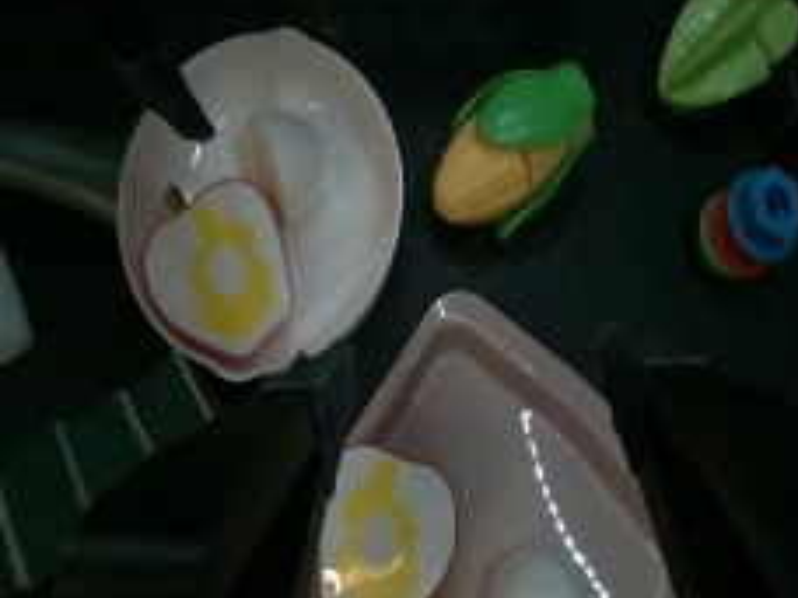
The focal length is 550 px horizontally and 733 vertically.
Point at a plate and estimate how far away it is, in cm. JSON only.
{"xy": [281, 103], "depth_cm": 26.3}
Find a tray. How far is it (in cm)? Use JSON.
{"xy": [526, 431], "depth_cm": 24.5}
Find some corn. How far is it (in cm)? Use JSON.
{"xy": [519, 145], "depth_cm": 24.3}
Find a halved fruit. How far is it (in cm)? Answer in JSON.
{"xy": [379, 536], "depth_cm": 21.0}
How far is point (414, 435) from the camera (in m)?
0.241
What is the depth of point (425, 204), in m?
0.272
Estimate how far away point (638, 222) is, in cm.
28.0
